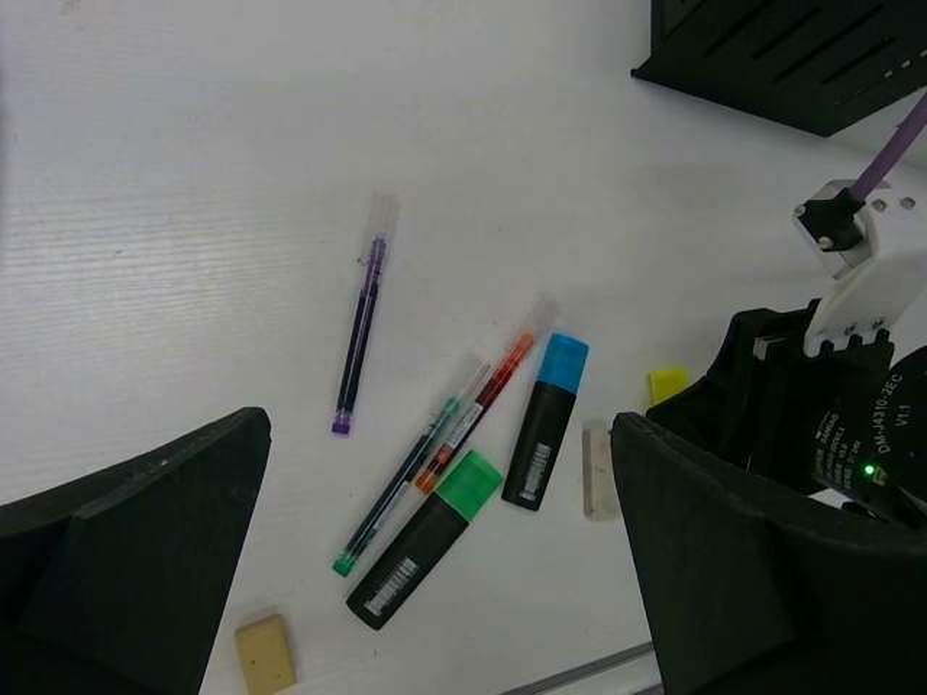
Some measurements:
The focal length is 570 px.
fingertip distance (the green pen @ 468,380) (cm) ... 18
gripper tip distance to the beige eraser @ 262,645 (cm) ... 19
remaining stroke from the gripper tips to the blue-capped highlighter (cm) ... 11
